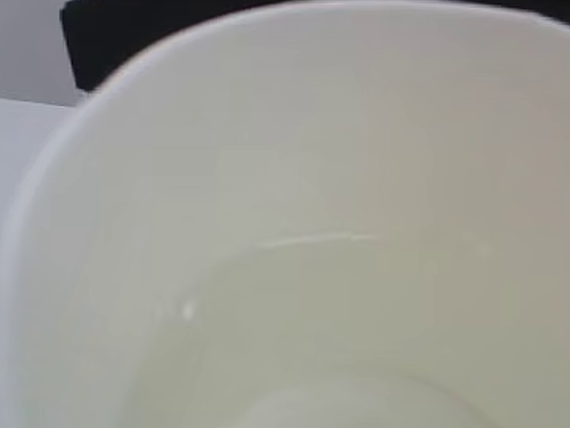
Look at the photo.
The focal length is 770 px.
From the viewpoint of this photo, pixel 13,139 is 49 centimetres away.
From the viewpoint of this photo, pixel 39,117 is 52 centimetres away.
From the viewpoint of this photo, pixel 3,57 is 82 centimetres away.
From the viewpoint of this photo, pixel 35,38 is 85 centimetres away.
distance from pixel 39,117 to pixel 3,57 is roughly 34 centimetres
